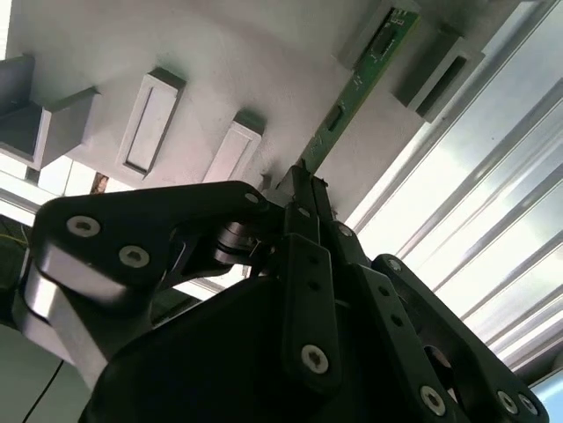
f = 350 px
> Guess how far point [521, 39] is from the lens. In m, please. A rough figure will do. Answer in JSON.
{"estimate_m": 0.17}
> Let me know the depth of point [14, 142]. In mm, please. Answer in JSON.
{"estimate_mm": 166}
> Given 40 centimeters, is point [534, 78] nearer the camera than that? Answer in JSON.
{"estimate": true}
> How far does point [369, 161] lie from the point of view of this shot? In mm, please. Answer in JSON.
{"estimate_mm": 199}
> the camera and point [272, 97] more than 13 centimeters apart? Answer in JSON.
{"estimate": true}
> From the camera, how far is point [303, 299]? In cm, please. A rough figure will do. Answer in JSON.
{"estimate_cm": 8}
